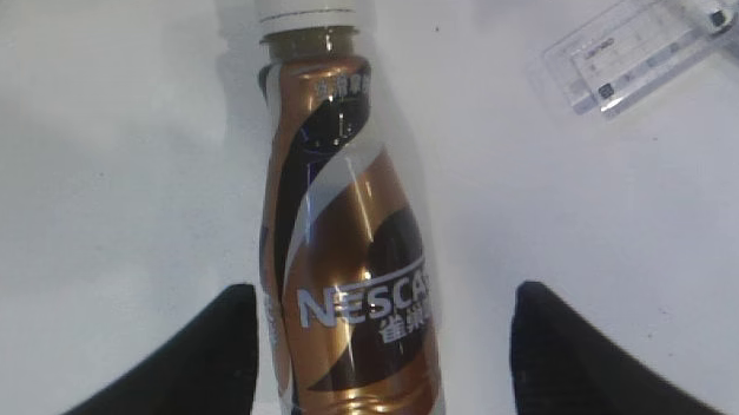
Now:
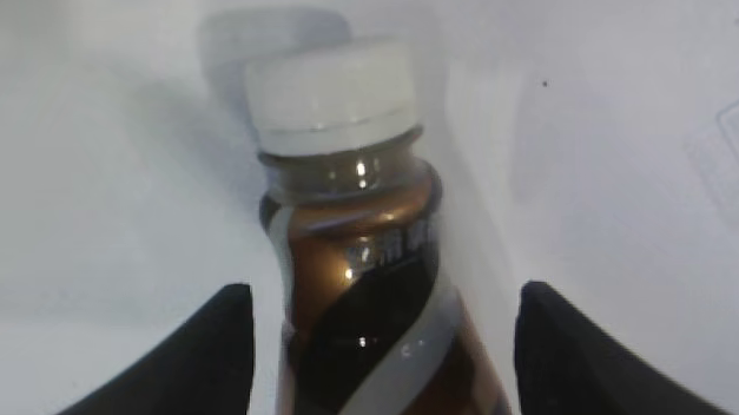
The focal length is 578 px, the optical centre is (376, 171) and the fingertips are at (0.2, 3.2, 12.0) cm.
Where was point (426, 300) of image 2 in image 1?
[361, 124]
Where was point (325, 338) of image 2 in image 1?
[301, 141]
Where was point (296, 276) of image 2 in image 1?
[282, 105]
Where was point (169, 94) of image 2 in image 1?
[193, 27]
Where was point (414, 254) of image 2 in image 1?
[354, 96]
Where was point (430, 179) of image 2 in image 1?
[363, 57]
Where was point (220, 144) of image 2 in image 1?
[223, 63]
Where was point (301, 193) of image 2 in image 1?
[286, 57]
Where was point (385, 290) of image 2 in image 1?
[337, 112]
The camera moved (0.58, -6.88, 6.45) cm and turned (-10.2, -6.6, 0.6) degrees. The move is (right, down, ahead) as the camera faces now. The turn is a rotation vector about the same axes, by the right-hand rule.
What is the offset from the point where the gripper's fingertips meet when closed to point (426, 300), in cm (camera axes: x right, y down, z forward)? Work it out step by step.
In image 1: (361, 124)
Lens distortion: small
Corrected for the turn = (361, 124) rotated by (10.2, 6.6, -0.6) degrees = (427, 17)
Parallax in y = 17 - 300 = -283 px
Pixels from centre = 17 - 171 = -154 px
Depth = (focal length * move down - pixels from centre * move ahead) / parallax = (578 * (-6.88) - (-154) * 6.45) / (-283) = (-3976.64 - (-993.3)) / (-283) = -2983.34 / (-283) = 10.5 cm
Right of the camera = (x - centre x) * depth / focal length = (426 - 376) * 10.5 / 578 = 0.9 cm
Down from the camera = (y - centre y) * depth / focal length = (300 - 171) * 10.5 / 578 = 2.3 cm
From the fingertips = (right, down, depth) - fingertips = (0.9, 2.3, 10.5) - (0.2, 3.2, 12.0) = (0.7, -0.9, -1.5) cm
Between the fingers? maybe
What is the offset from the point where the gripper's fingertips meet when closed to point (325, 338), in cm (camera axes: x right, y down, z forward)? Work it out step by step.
In image 1: (301, 141)
Lens distortion: small
Corrected for the turn = (301, 141) rotated by (10.2, 6.6, -0.6) degrees = (366, 37)
Parallax in y = 37 - 338 = -301 px
Pixels from centre = 37 - 171 = -134 px
Depth = (focal length * move down - pixels from centre * move ahead) / parallax = (578 * (-6.88) - (-134) * 6.45) / (-301) = (-3976.64 - (-864.3)) / (-301) = -3112.34 / (-301) = 10.3 cm
Right of the camera = (x - centre x) * depth / focal length = (325 - 376) * 10.3 / 578 = -0.9 cm
Down from the camera = (y - centre y) * depth / focal length = (338 - 171) * 10.3 / 578 = 3.0 cm
From the fingertips = (right, down, depth) - fingertips = (-0.9, 3.0, 10.3) - (0.2, 3.2, 12.0) = (-1.1, -0.2, -1.7) cm
Between the fingers? yes
